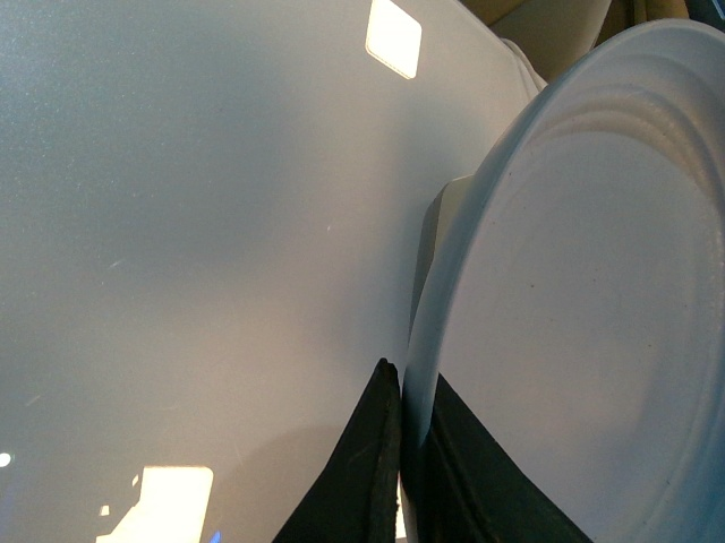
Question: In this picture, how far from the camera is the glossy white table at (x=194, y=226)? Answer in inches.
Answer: 12.9 in.

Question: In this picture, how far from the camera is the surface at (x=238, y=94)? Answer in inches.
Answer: 14.2 in.

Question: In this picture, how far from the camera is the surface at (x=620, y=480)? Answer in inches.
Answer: 6.4 in.

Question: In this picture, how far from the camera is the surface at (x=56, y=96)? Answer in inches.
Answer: 11.1 in.

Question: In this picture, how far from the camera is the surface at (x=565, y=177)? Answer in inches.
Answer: 5.2 in.

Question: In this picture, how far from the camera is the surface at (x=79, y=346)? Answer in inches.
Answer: 10.9 in.

